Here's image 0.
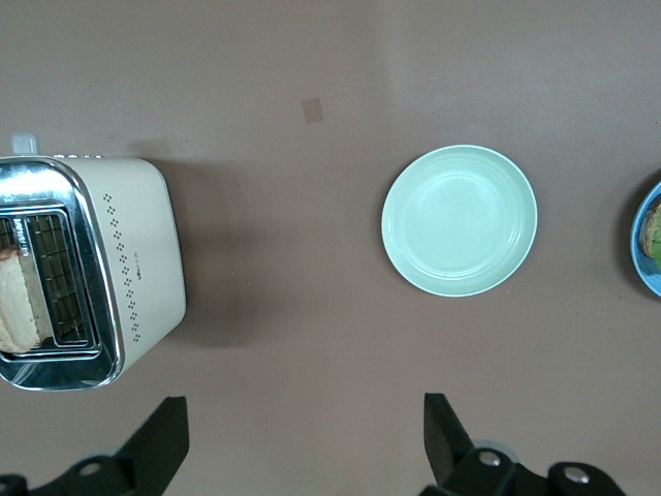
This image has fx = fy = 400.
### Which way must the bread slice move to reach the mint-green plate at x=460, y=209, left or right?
Right

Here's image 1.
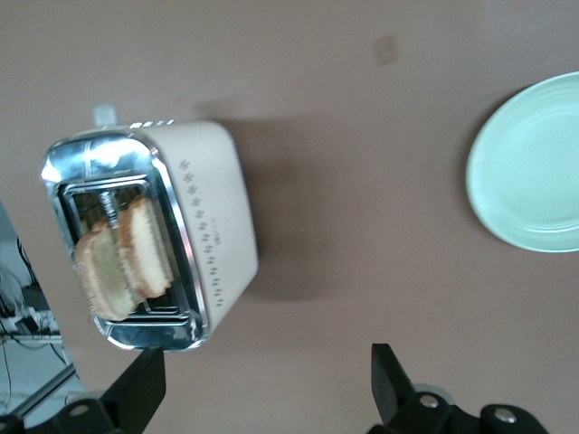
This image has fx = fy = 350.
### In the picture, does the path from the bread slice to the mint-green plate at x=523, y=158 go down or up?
Up

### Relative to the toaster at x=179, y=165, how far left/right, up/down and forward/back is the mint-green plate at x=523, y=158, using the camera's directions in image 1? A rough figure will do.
Right: 38 centimetres / up: 2 centimetres / forward: 6 centimetres

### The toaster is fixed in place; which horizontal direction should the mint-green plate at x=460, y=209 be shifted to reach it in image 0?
Left

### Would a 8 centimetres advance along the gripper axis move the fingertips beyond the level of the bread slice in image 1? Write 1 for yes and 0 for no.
0

